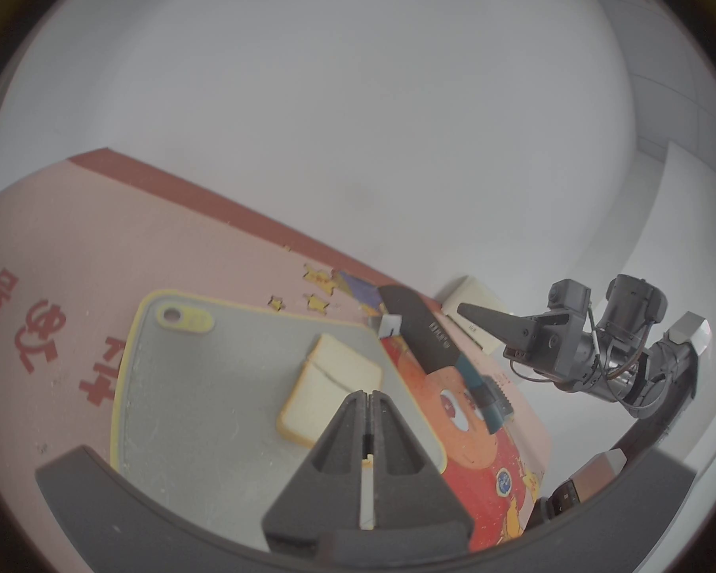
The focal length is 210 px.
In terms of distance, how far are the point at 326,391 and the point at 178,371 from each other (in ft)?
0.364

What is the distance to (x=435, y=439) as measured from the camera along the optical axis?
18.4 cm

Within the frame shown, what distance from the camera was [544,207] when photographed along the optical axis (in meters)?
0.654

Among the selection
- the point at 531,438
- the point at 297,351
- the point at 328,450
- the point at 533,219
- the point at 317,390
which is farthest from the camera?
the point at 533,219

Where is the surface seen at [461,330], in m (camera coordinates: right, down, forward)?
(0.340, 0.145, 0.626)

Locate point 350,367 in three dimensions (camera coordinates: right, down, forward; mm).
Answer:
(-8, 81, 198)

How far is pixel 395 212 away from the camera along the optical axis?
47.9cm

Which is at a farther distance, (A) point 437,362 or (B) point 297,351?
(A) point 437,362

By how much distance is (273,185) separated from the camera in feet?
1.187

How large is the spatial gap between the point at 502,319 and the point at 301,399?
183 mm

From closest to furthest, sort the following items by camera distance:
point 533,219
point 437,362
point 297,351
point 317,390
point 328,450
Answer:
point 328,450, point 317,390, point 297,351, point 437,362, point 533,219

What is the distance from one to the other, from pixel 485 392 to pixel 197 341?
317mm

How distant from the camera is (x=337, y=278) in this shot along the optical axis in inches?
16.00

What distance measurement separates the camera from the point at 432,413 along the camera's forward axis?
226 millimetres

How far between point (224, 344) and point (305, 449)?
0.100m

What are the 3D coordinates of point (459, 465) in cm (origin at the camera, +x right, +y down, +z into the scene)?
(11.2, 19.9, 16.8)

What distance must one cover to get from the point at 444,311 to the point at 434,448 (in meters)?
0.522

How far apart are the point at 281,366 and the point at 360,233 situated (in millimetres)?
381

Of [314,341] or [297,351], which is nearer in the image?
[297,351]

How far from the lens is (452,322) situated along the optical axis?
25.00 inches

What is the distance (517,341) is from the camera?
15.4cm

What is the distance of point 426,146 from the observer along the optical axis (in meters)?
0.405

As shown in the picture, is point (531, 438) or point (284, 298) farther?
point (531, 438)
